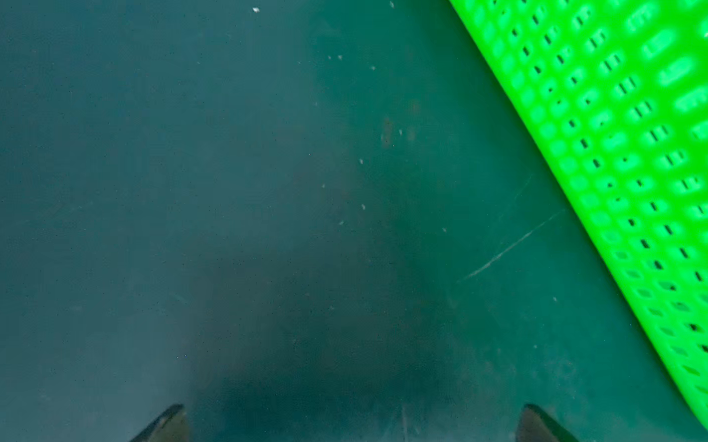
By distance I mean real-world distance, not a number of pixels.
how far away is pixel x=699, y=301 from pixel x=575, y=208
Answer: Roughly 4.6 centimetres.
Find the distance between pixel x=696, y=111 and the camera.
Answer: Approximately 8.4 centimetres.
Determine whether pixel x=699, y=301 is positioned farther from the camera than pixel x=552, y=374. (yes/no)
Answer: No.
Estimate the distance from the camera to pixel x=237, y=305.
Answer: 12.0 centimetres, roughly.
Depth of pixel x=530, y=222 minus depth of pixel x=680, y=152?
Answer: Depth difference is 4.8 centimetres.
Check whether the distance from the camera to pixel x=575, y=208 is below 8.5 centimetres. (yes/no)
Answer: No.
